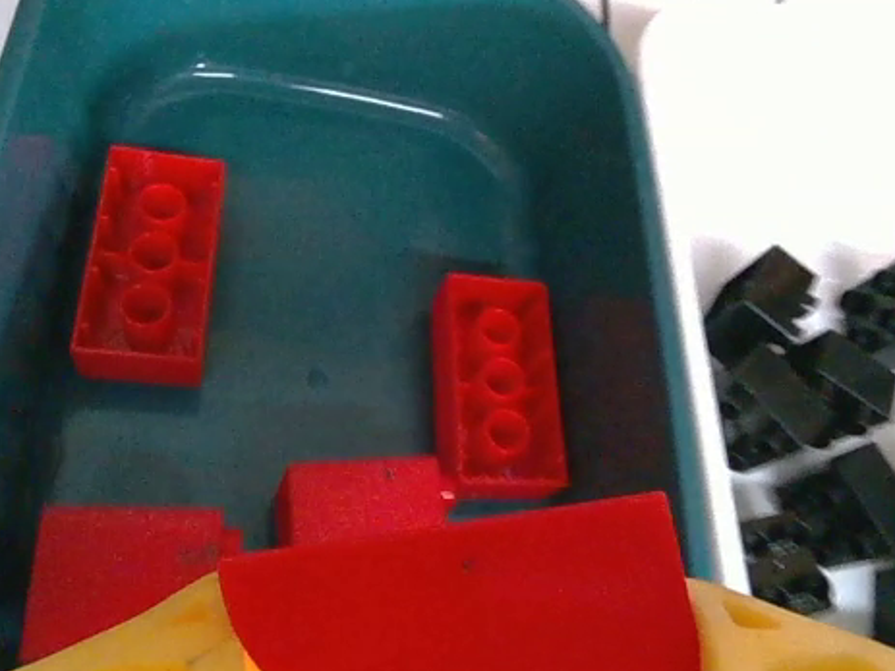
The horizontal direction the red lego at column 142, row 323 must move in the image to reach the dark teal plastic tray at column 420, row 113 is right.
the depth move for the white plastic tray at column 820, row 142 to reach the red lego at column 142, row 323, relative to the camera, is closer
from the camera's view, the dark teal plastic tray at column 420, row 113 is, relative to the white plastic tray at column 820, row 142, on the left.
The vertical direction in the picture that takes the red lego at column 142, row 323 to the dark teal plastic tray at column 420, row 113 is up.
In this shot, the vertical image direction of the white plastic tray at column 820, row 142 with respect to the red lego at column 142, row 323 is up.
